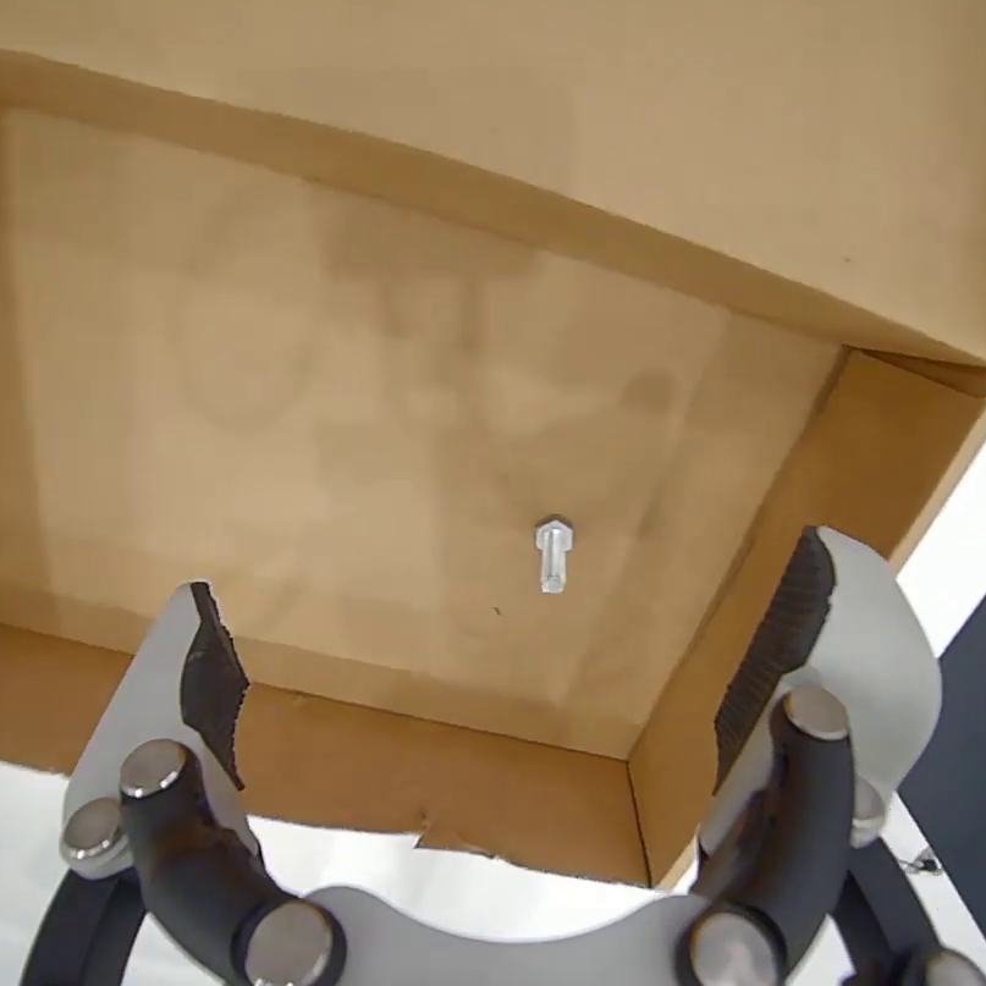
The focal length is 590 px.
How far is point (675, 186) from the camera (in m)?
0.11
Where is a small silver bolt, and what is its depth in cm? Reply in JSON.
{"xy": [552, 558], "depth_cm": 21.3}
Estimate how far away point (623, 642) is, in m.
0.25
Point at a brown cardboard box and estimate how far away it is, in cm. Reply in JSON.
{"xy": [255, 397], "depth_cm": 20.1}
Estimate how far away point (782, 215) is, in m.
0.12
